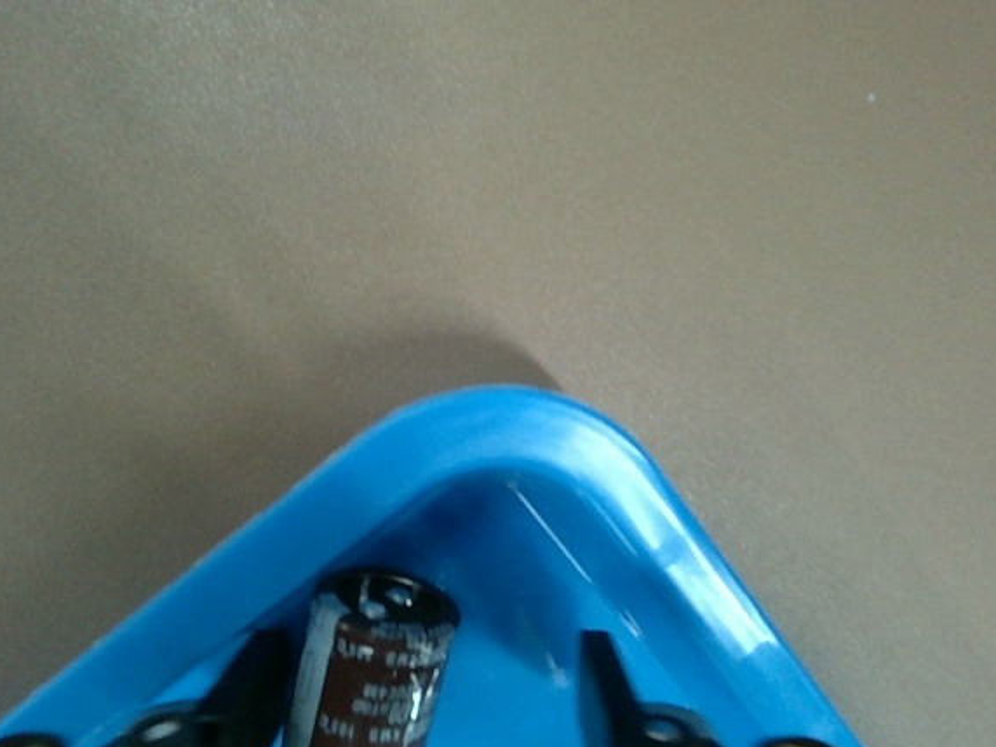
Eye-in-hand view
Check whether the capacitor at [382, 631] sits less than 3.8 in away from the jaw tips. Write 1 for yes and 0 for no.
1

